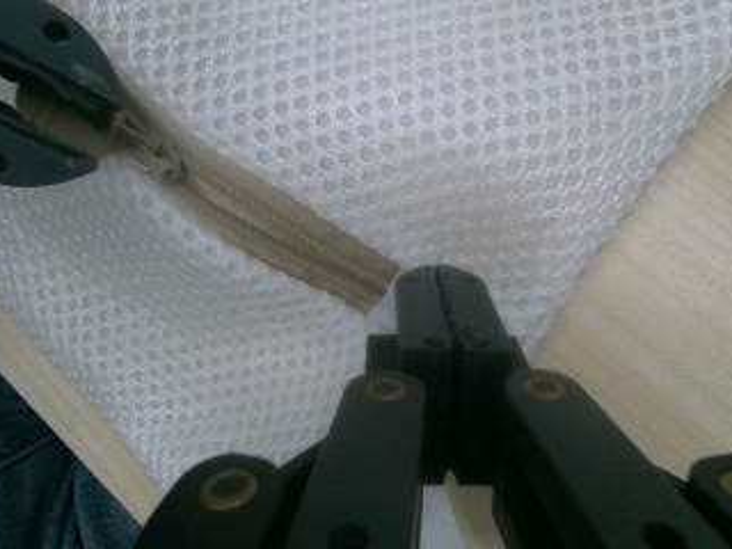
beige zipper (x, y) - 275,236
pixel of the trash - not in this picture
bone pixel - not in the image
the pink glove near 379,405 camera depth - not visible
